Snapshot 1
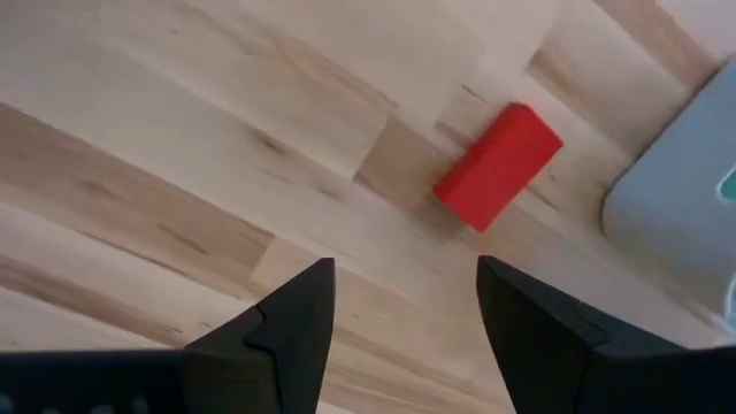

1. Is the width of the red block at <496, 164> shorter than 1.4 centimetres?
no
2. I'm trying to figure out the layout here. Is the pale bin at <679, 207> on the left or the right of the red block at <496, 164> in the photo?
right
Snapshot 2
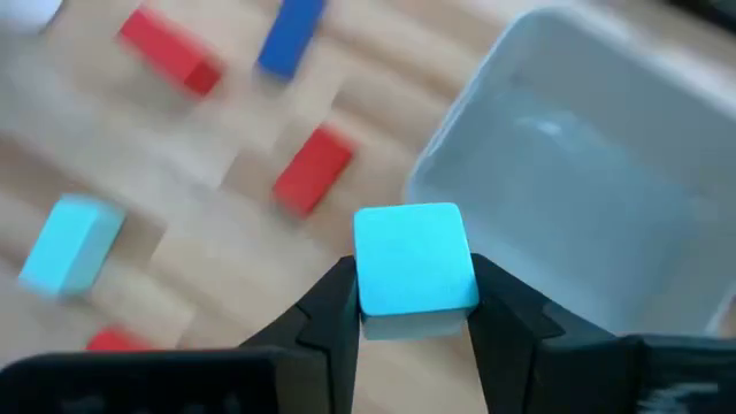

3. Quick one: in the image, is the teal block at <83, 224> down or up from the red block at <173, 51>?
down
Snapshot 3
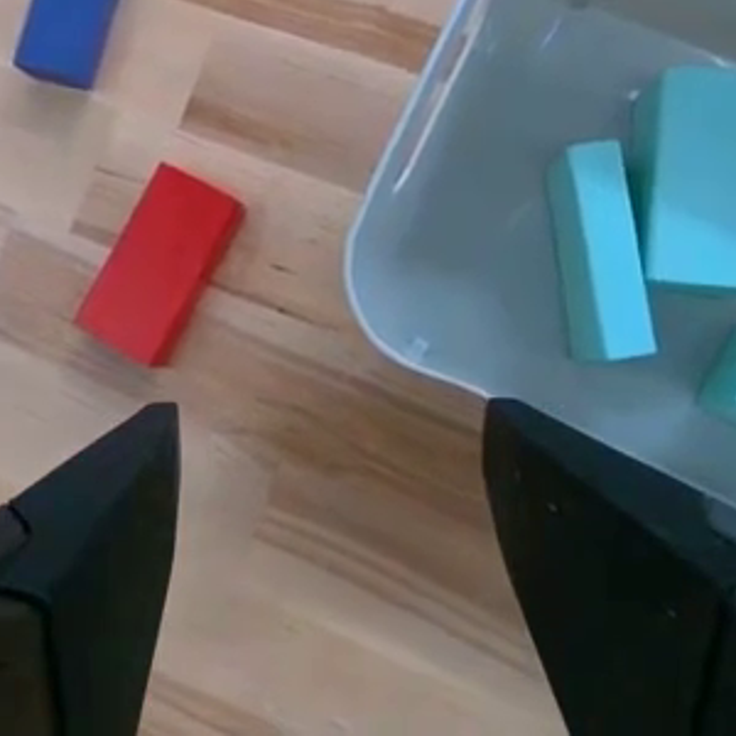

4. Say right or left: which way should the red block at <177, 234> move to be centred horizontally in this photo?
right
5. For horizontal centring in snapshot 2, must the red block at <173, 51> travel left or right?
right
